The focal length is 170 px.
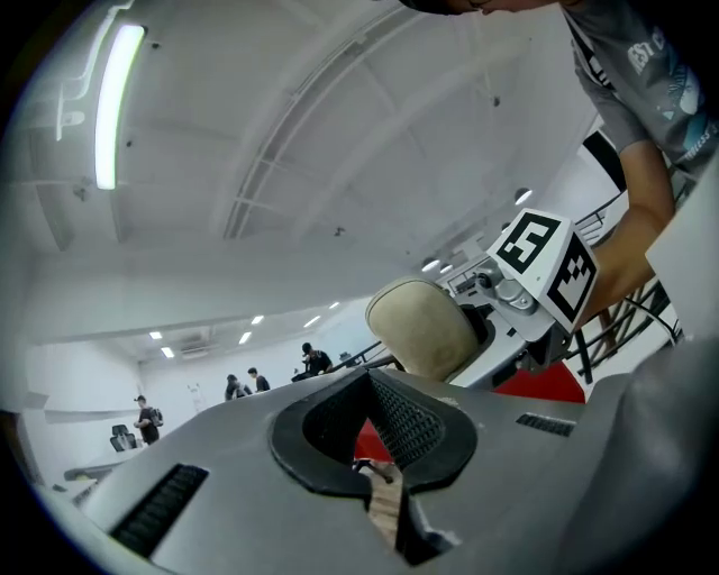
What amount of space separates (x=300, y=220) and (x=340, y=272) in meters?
1.571

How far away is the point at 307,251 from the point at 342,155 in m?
2.017

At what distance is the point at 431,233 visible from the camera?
5449 mm

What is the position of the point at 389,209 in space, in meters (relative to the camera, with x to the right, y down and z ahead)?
(0.591, -1.822, 3.952)

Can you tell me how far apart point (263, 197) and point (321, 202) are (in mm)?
1051

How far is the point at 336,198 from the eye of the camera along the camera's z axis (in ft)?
10.053

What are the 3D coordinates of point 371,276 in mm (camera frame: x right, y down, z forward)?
(188, -208, 5117)

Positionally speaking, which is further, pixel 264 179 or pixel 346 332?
pixel 346 332

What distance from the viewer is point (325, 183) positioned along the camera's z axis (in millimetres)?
2620

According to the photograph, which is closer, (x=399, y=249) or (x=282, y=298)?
(x=282, y=298)

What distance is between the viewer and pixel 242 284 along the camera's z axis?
7.318 feet

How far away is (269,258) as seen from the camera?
2768 millimetres

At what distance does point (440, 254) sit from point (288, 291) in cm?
615.8

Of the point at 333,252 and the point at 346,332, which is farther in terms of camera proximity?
the point at 346,332

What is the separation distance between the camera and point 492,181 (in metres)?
3.970

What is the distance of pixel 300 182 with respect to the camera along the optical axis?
92.92 inches

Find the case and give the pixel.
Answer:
(422, 326)

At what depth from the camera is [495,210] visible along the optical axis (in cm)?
529.3
